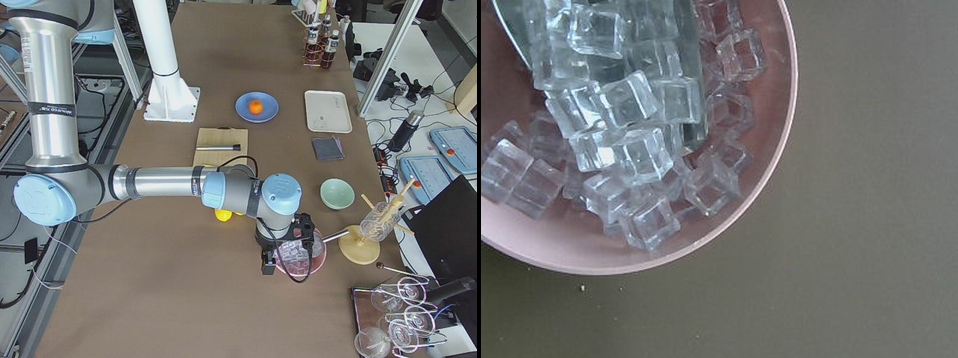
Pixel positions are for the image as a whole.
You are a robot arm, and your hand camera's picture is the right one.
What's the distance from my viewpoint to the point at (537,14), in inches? Close to 11.1 in.
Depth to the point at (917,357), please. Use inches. 15.0 in from the camera.
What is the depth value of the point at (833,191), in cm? Roughly 37.5 cm from the viewpoint.
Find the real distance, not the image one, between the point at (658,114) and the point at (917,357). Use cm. Close to 25.1 cm.
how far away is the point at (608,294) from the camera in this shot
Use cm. Close to 37.9 cm.
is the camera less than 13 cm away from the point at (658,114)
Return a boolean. False
